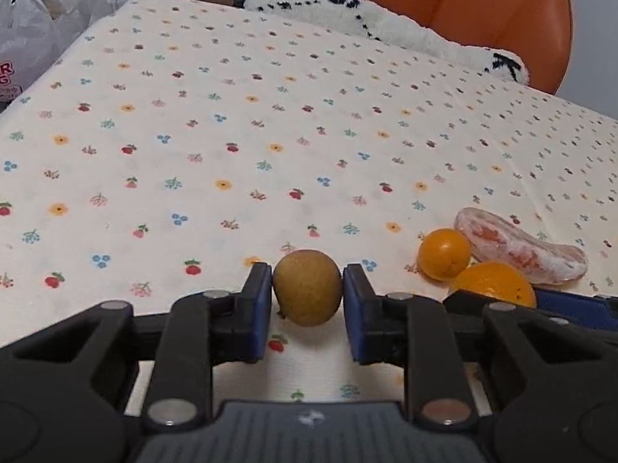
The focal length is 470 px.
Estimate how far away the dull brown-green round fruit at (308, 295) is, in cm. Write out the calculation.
True span ≈ 2.6 cm
Opposite edges: (308, 250), (308, 326)
Span in the image = 326 - 250 = 76 px
Distance from the camera = focal length * true span / span in the image = 470 * 2.6 / 76 = 16.1 cm
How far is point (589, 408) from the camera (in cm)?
5.3
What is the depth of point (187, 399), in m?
0.064
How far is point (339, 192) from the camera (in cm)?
25.1
